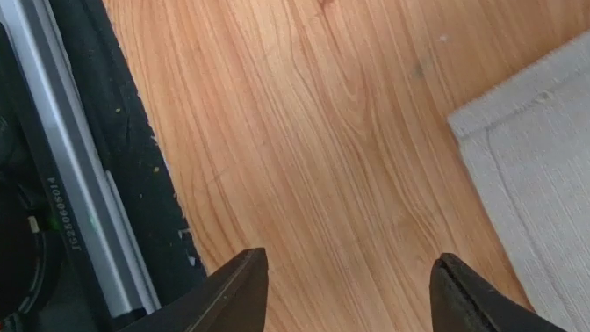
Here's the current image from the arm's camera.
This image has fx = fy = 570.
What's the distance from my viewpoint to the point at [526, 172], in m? 0.184
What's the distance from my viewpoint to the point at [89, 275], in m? 0.241
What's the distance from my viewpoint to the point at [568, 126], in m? 0.180
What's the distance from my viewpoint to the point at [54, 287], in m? 0.241
